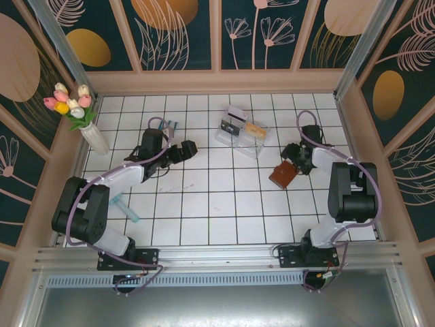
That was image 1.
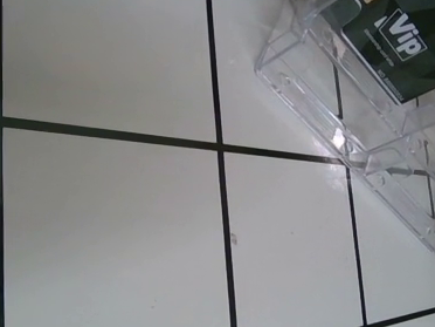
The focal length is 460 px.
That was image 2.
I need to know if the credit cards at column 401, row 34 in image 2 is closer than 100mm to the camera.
No.
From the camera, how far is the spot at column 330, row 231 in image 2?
264mm.
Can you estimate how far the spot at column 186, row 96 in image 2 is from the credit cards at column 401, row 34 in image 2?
126mm.
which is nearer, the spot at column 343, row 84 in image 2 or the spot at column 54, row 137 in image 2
The spot at column 54, row 137 in image 2.
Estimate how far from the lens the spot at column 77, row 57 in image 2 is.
190mm.
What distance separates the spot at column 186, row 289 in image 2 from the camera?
197mm.
